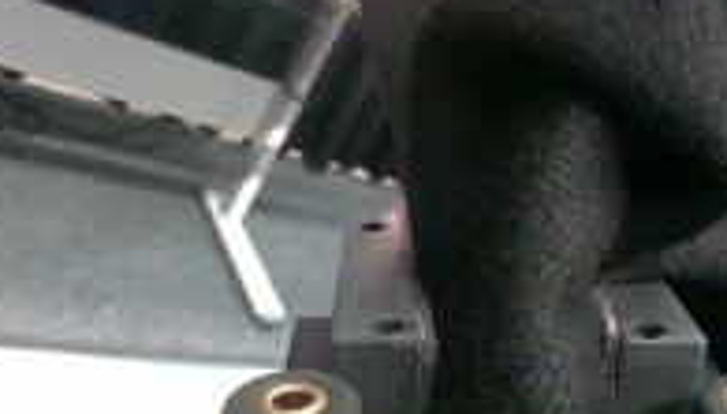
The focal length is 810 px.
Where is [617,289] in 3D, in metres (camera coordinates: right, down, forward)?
(0.028, 0.009, 0.088)

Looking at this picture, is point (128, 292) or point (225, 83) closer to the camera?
point (128, 292)

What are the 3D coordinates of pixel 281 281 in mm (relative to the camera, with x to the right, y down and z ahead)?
(-186, 174, 1881)

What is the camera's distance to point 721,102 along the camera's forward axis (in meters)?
0.08

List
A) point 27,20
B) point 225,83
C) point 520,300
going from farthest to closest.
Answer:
point 225,83 > point 27,20 > point 520,300

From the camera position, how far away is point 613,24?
0.07 metres

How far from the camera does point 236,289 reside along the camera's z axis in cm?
179.1

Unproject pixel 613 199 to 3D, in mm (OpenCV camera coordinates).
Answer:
(25, -1, 79)

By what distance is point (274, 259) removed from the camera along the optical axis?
1956mm

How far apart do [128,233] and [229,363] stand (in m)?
0.40

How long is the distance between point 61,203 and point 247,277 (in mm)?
417

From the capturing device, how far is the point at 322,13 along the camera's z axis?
181.7 centimetres

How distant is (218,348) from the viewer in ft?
5.20

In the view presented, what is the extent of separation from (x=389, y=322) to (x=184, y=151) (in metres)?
2.19

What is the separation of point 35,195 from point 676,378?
1782mm

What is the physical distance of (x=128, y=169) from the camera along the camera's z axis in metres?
1.99

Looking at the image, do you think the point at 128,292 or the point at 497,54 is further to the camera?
the point at 128,292

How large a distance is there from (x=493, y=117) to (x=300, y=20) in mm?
1978

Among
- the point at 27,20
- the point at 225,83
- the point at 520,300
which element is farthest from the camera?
the point at 225,83

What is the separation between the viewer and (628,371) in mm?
77

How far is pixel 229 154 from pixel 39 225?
2.493 feet

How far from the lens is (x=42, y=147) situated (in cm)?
188.4

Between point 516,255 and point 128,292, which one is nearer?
point 516,255
